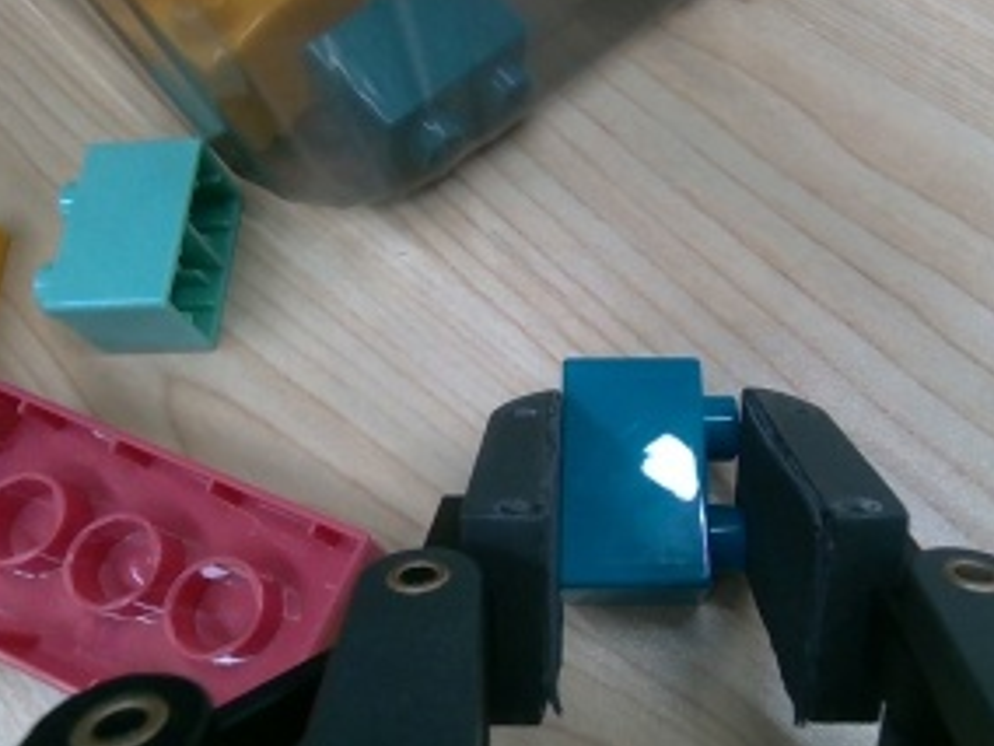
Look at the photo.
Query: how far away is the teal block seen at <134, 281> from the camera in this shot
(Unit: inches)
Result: about 4.4 inches
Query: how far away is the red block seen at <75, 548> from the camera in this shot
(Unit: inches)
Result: about 4.0 inches
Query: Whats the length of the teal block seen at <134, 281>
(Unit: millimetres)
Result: about 35 millimetres
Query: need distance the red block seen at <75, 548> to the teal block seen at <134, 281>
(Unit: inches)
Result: about 1.6 inches
